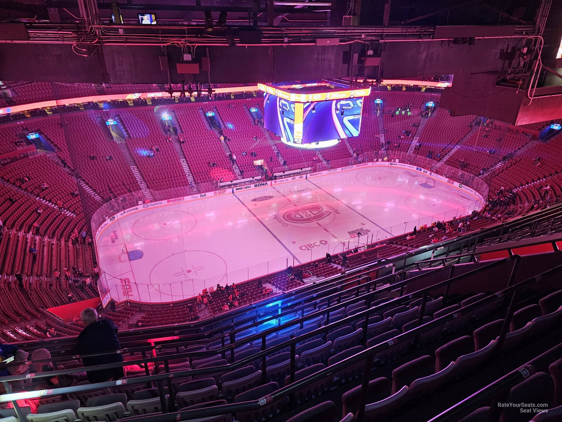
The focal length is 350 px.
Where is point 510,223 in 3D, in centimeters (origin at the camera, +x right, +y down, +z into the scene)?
(707, 37, 1080)

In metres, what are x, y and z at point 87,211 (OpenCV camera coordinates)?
(-10.67, 0.02, 19.33)

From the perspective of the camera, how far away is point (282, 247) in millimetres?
18125

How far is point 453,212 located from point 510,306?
2035 centimetres

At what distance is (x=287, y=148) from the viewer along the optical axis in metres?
29.4

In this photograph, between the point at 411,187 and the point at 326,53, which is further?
the point at 411,187

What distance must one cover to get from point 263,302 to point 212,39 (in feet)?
22.3

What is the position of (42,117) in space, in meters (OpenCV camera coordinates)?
(-15.69, -6.17, 23.06)

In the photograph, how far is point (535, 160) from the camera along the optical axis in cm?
2356

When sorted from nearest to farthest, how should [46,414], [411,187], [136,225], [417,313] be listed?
1. [46,414]
2. [417,313]
3. [136,225]
4. [411,187]

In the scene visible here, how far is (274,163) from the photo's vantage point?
27.9 m

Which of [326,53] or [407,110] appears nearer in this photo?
[326,53]

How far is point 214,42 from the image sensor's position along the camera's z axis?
610 centimetres

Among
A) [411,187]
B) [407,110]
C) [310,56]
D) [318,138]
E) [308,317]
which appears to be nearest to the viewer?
[308,317]

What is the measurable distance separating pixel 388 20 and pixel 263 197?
17.9 meters

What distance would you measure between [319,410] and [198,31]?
5931mm

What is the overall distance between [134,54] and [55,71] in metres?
1.32

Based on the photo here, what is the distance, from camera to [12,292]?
1211 cm

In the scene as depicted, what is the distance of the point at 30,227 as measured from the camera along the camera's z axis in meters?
16.3

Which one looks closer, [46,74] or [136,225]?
[46,74]

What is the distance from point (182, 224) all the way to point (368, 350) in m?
19.2

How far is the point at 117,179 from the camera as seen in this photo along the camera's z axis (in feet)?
75.7

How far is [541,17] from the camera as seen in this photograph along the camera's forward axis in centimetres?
730
